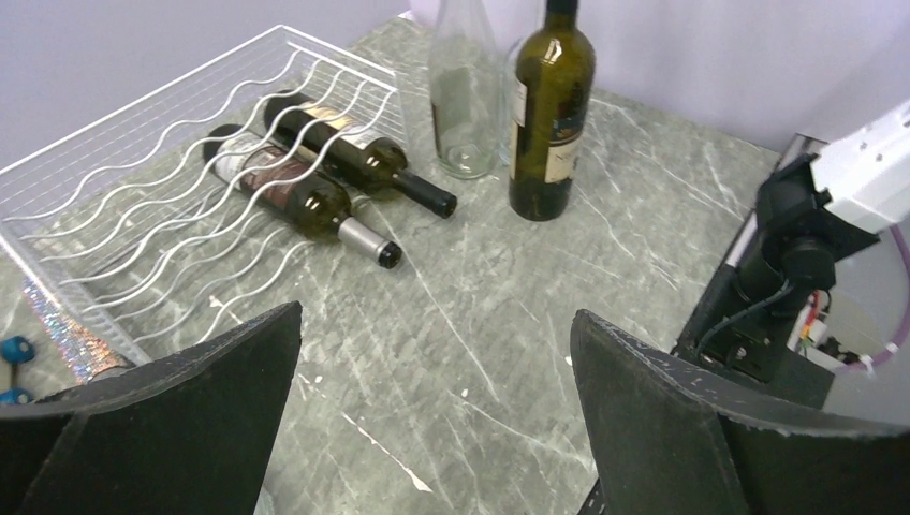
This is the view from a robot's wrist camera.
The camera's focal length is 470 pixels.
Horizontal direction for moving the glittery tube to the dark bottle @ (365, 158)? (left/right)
right
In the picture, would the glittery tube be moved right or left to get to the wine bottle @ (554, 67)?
right
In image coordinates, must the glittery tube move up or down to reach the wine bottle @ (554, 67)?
up
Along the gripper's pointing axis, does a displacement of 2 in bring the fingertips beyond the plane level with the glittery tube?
No.
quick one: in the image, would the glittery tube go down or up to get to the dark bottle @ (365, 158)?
up
